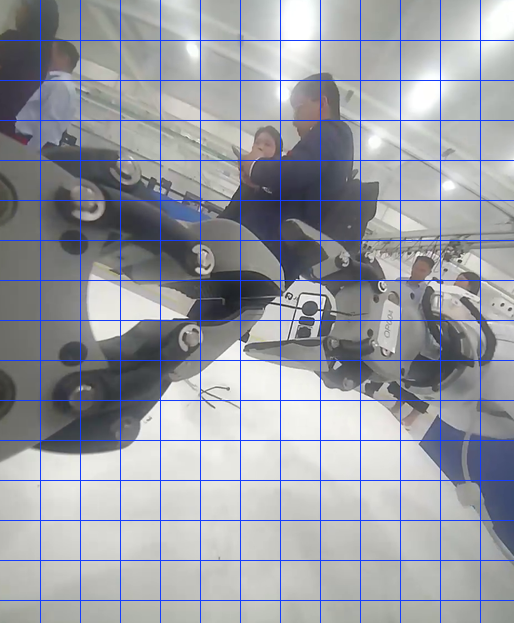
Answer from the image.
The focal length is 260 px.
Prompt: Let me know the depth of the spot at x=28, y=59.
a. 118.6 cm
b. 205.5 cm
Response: a

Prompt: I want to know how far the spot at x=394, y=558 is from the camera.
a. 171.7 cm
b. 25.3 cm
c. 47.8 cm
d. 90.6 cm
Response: b

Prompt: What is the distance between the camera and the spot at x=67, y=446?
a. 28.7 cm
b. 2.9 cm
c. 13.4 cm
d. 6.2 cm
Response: d

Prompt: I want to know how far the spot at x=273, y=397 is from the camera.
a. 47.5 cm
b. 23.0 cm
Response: a

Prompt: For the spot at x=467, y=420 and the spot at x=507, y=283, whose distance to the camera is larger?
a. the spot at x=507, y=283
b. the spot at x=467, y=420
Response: a

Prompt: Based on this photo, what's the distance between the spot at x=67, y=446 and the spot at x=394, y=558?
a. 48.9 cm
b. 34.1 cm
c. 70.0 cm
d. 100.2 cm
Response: b

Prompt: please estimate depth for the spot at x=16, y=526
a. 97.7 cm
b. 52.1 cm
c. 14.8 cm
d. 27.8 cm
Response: c

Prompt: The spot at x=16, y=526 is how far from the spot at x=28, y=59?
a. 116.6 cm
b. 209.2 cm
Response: b

